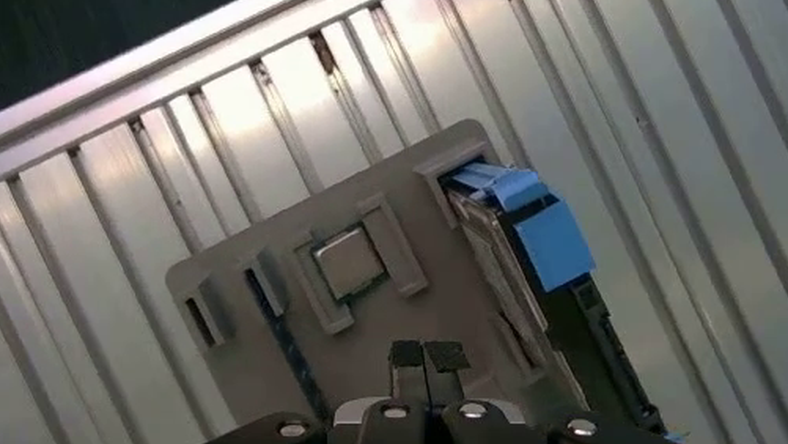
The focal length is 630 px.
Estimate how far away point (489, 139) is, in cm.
37.9
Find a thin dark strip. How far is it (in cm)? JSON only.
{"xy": [290, 347], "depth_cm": 35.2}
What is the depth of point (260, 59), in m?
0.379
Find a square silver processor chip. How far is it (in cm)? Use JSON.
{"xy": [345, 263], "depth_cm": 35.7}
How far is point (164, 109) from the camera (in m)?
0.374
